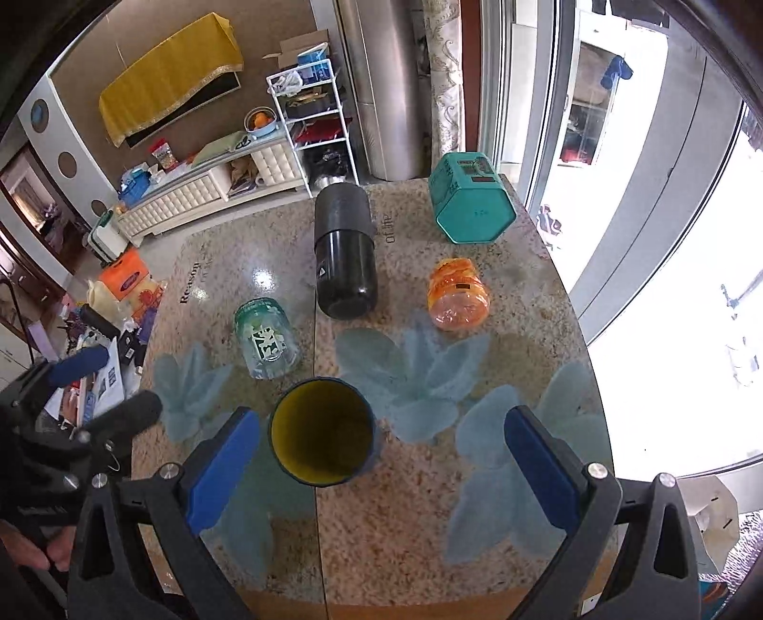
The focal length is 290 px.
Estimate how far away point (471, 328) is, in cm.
32.9
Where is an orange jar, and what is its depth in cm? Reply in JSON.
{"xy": [457, 298], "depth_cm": 28.2}
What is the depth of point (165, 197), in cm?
155.7
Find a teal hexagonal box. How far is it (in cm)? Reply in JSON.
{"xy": [472, 205], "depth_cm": 32.6}
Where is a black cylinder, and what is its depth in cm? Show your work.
Position in the image: (345, 263)
Opposite edges: (315, 252), (374, 250)
Size in the image = √((374 − 315)² + (252 − 250)²) = 59 px
True size ≈ 6.8 cm
Depth = focal length × true size / size in the image = 290 × 6.8 / 59 = 33.4 cm
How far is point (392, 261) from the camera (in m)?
0.39
